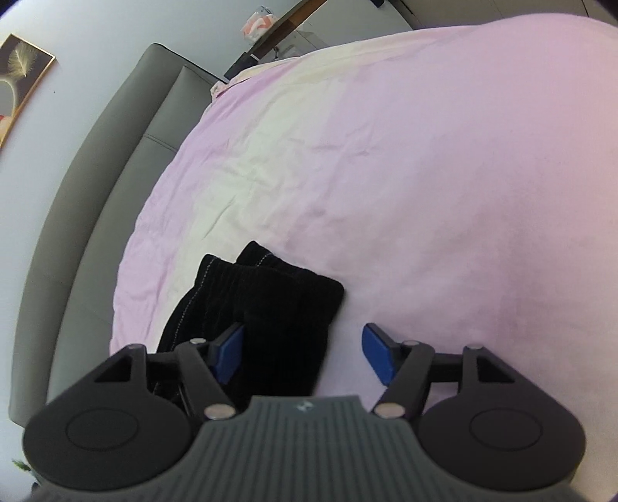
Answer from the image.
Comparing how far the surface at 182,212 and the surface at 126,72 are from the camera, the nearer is the surface at 182,212.
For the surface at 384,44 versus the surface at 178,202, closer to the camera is the surface at 384,44.
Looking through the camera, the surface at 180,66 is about 30.5 inches away.
